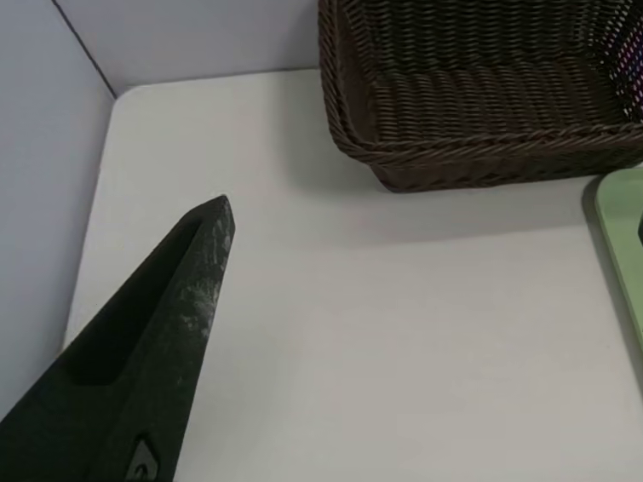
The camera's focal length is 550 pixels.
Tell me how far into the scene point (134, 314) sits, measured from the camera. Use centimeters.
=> around 9.0 cm
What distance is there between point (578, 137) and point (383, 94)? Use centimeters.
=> around 20.6 cm
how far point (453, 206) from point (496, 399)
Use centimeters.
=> around 16.3 cm
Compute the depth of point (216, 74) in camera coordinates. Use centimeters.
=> around 56.7 cm
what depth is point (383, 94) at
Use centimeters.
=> around 51.2 cm
